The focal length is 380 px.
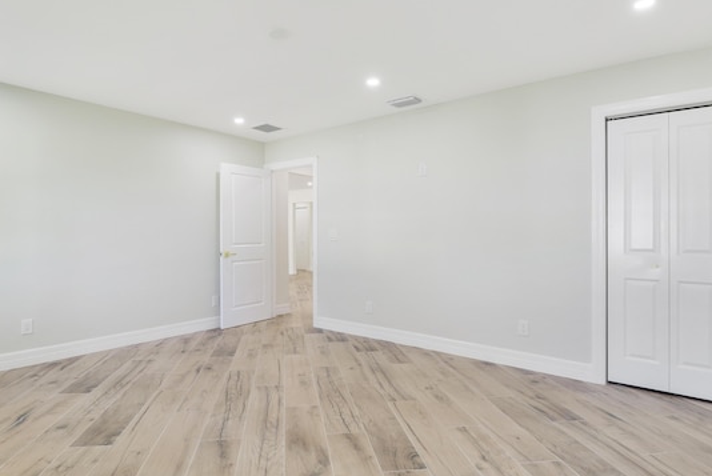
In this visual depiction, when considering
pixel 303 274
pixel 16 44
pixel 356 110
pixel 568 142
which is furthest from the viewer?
pixel 303 274

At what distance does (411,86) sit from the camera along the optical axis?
3.44 meters

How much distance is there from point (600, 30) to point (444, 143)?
158 centimetres

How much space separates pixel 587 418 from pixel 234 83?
143 inches

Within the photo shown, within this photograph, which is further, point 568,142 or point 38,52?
point 568,142

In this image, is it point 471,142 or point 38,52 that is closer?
point 38,52

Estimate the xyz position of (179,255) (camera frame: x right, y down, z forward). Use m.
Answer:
(-2.13, 0.20, 4.41)

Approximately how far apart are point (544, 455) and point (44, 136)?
15.3 ft

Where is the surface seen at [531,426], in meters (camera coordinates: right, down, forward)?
(1.06, 1.15, 2.43)

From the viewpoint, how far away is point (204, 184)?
4661 millimetres

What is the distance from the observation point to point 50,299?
341 centimetres

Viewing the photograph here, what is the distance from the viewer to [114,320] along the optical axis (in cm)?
385

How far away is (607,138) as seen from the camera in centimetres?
316

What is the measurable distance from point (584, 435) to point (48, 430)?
10.5 ft

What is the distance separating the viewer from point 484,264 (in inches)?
145

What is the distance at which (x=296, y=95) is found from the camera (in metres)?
3.55

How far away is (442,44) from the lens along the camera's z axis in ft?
8.80

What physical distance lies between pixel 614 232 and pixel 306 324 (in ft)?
11.4

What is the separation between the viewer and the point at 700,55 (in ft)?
9.34

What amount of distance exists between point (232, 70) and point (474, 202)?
2.48m

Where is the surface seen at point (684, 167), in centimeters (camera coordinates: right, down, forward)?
(237, -52, 291)

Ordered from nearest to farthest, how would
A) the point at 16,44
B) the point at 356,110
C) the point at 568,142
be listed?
the point at 16,44
the point at 568,142
the point at 356,110
